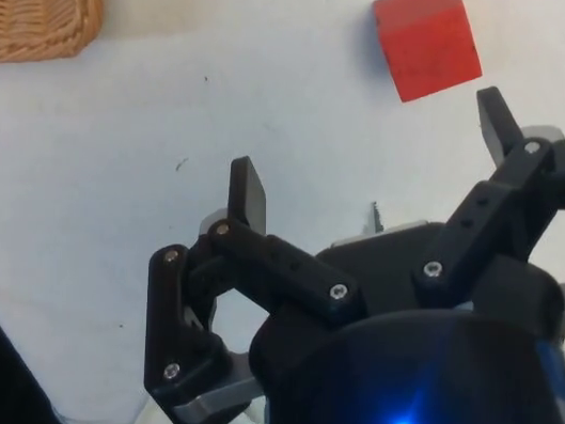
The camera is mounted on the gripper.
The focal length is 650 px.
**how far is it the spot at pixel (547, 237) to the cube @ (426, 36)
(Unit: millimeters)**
About 244 mm.

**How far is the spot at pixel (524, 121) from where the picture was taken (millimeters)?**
About 465 mm.

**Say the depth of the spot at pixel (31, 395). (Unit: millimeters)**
About 1059 mm.

